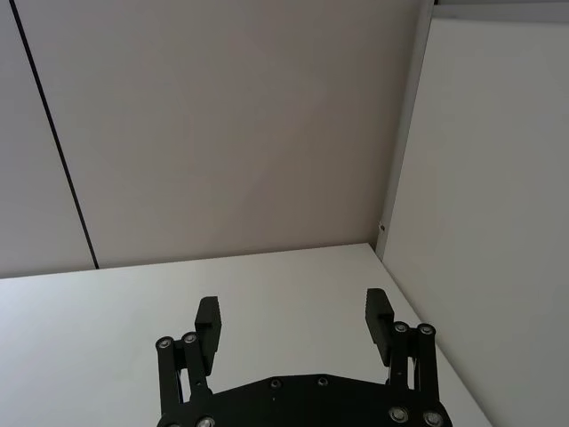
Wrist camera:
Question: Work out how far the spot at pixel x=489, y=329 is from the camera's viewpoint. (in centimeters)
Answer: 33.7 cm.

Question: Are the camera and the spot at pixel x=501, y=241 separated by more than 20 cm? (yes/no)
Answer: Yes.

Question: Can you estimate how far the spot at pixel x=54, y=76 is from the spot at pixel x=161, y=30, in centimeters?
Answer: 12.9 cm.

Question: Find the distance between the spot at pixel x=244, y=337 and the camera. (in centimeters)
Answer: 41.9 cm.

